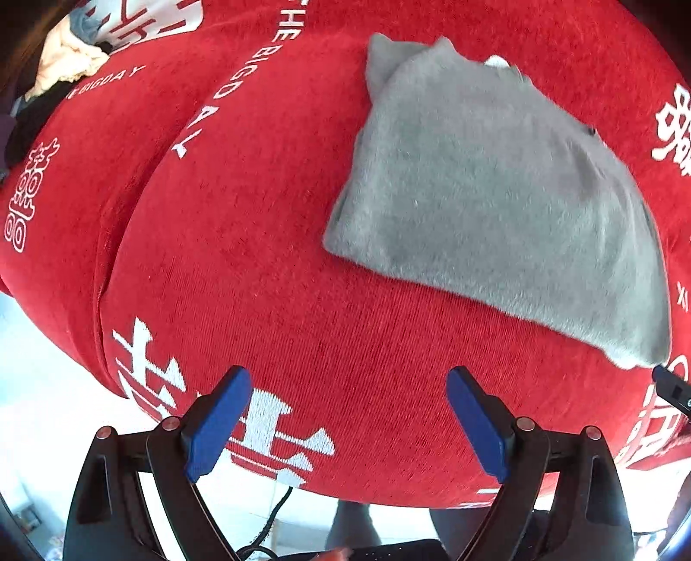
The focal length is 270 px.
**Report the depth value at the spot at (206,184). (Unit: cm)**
16.7

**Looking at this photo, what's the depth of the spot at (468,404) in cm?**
9.0

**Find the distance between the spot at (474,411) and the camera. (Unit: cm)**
8.4

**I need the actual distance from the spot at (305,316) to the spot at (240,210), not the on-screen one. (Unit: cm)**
8.4

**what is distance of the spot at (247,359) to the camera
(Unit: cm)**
15.8

